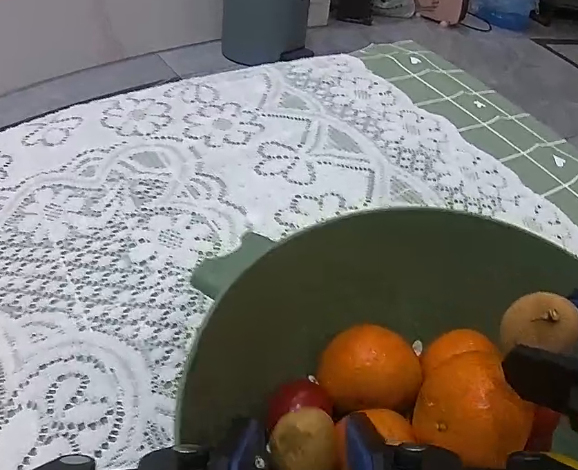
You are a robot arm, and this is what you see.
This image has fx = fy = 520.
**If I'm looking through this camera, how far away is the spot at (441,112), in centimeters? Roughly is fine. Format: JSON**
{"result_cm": 46}

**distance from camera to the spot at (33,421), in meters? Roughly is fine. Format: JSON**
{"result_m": 0.21}

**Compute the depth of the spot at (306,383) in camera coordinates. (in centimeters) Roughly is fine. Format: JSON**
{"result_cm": 21}

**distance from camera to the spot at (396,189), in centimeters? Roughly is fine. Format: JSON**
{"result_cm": 36}

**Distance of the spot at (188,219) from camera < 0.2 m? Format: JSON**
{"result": false}

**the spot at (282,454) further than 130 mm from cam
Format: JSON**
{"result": true}

